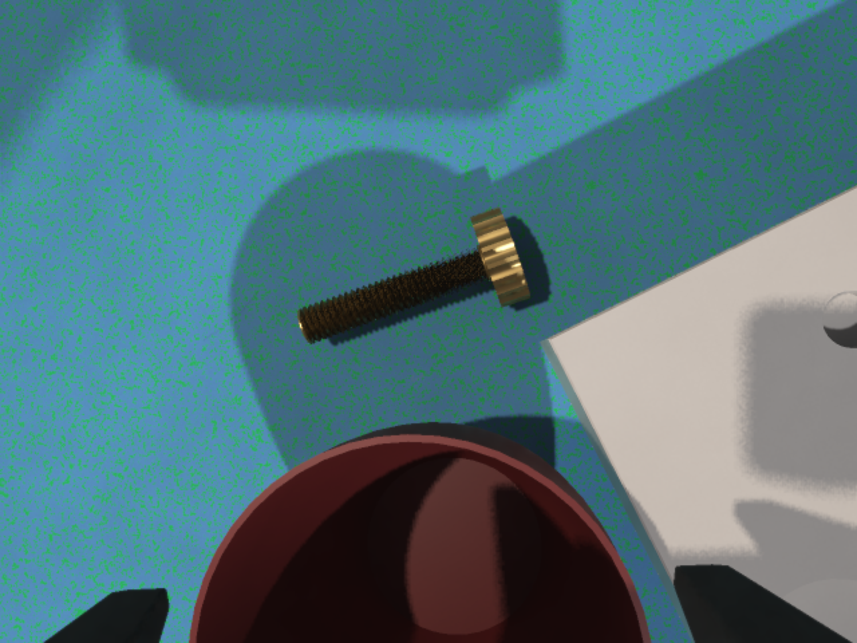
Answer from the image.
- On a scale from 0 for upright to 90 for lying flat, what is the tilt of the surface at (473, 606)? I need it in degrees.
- 90 deg
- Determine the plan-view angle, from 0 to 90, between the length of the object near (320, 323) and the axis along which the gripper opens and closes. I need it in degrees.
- 17 deg
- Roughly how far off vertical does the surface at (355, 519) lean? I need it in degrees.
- 23 deg
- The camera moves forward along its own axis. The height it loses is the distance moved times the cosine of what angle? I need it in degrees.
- 7 deg
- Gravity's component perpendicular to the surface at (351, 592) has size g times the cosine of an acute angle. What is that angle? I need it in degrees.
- 68 deg
